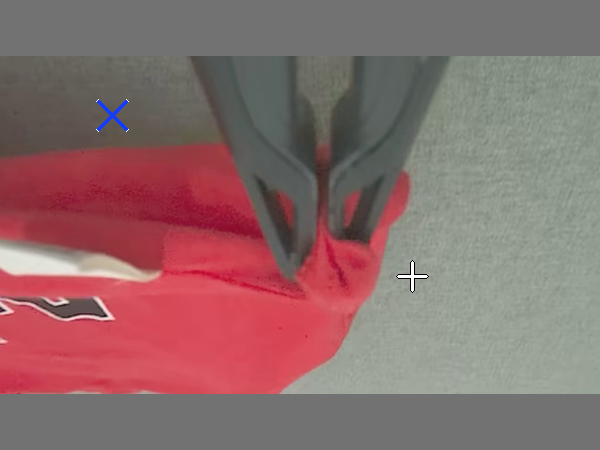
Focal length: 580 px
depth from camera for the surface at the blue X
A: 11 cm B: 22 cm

B

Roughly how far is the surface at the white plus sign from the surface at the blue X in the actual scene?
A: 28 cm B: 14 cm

B

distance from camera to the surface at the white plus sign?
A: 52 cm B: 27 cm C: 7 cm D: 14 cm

B

